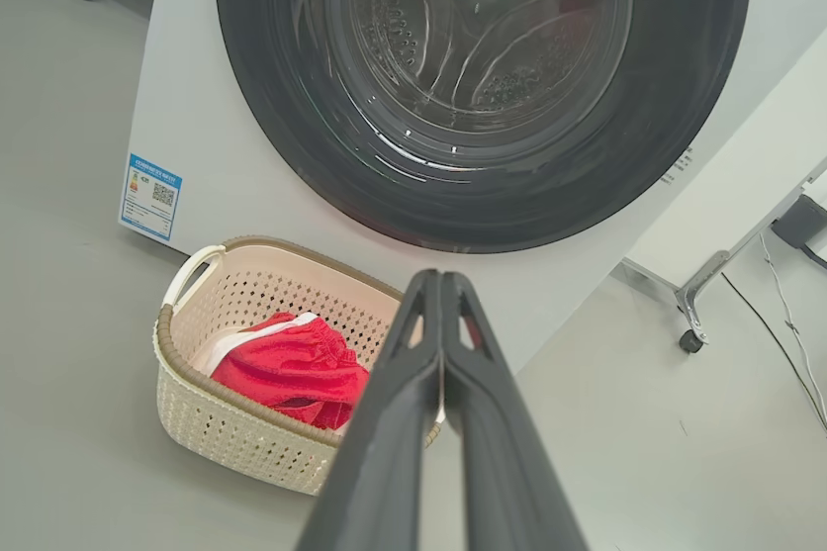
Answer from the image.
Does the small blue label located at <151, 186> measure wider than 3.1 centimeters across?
yes
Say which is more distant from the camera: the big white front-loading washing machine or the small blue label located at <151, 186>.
the small blue label
